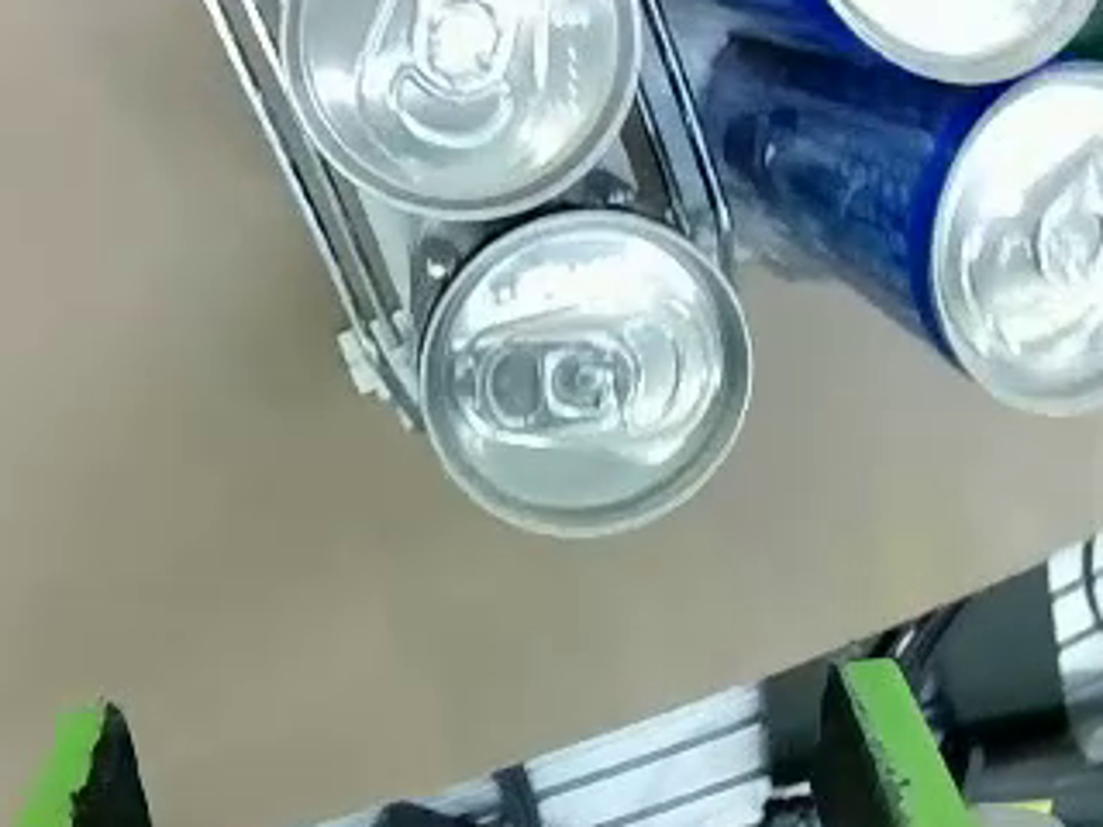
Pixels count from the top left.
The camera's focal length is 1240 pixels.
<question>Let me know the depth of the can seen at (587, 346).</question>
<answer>Roughly 188 millimetres.</answer>
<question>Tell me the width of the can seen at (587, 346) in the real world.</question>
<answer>Roughly 51 millimetres.</answer>
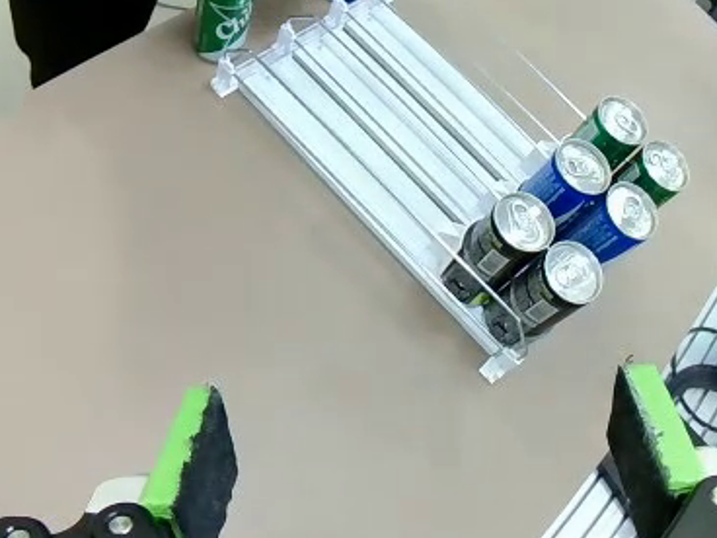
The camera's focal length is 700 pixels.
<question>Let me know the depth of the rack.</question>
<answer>Roughly 691 millimetres.</answer>
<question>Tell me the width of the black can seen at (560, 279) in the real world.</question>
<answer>Roughly 48 millimetres.</answer>
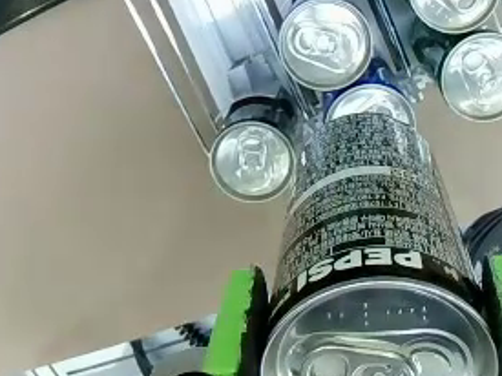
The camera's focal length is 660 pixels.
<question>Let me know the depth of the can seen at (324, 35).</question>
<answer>Roughly 358 millimetres.</answer>
